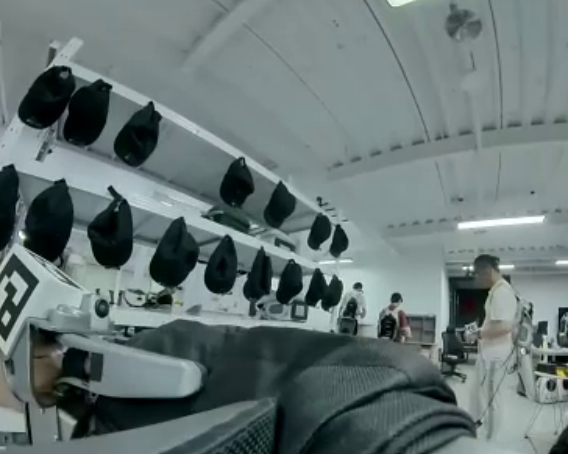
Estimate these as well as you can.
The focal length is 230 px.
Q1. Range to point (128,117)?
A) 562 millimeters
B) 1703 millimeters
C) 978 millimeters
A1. C

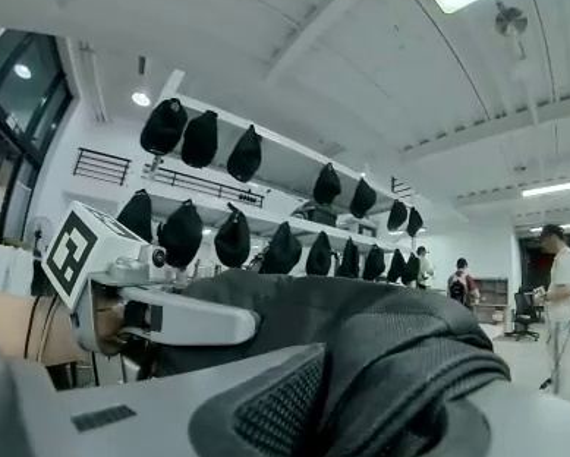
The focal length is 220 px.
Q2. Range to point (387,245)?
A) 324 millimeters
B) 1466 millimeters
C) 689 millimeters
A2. B

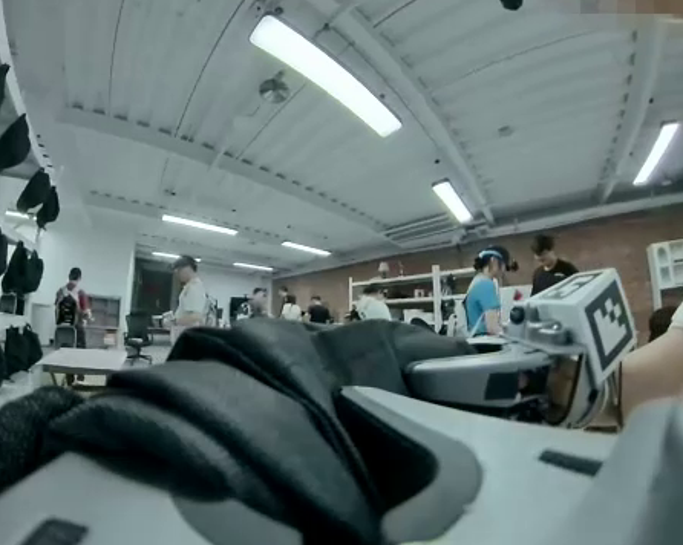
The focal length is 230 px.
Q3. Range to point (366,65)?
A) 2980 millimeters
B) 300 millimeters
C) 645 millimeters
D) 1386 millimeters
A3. D

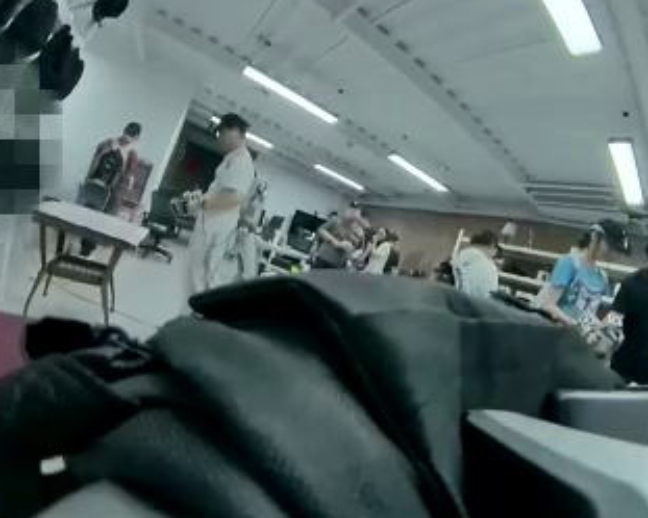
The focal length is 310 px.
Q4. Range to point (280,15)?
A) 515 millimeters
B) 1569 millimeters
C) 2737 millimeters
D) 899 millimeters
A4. C

